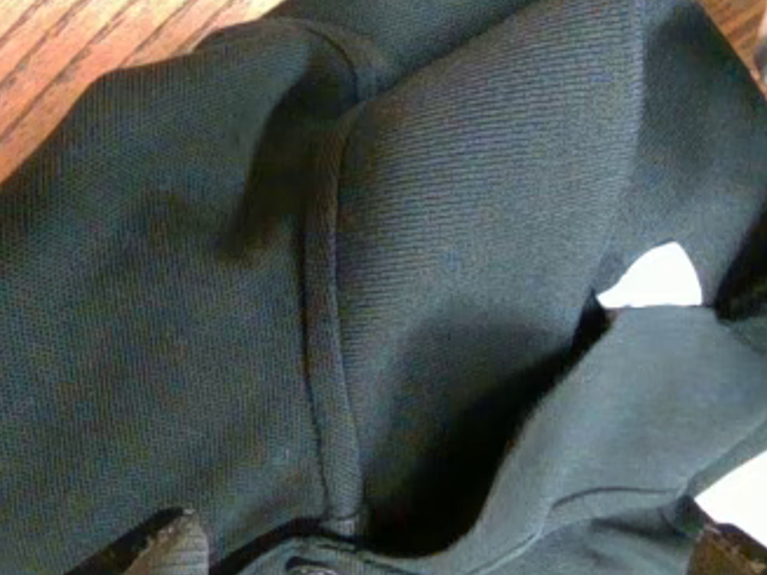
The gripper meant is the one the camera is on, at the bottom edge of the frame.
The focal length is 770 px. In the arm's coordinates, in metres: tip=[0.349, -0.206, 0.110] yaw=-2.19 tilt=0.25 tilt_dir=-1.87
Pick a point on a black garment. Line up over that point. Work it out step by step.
Black garment: pixel (249, 322)
Going straight down, the gripper lands at: (372, 328)
Offset right in the picture ≈ -0.025 m
Offset up in the picture ≈ -0.002 m
Picture right, in the arm's axes = (cos(yaw), sin(yaw)) = (cos(-2.19), sin(-2.19)) = (-0.580, -0.814)
Picture up, in the arm's axes = (-sin(yaw), cos(yaw)) = (0.814, -0.580)
Move = offset right * picture right + offset up * picture up = -0.025 * (-0.580, -0.814) + (-0.002) * (0.814, -0.580) = (0.013, 0.022) m
Goal = tip + move = (0.349, -0.206) + (0.013, 0.022) = (0.362, -0.184) m
Distance to move = sqrt(0.013^2 + 0.022^2) = 0.026 m
Lined up before the move (within 0.02 m)? 0.026 >= 0.02, so no
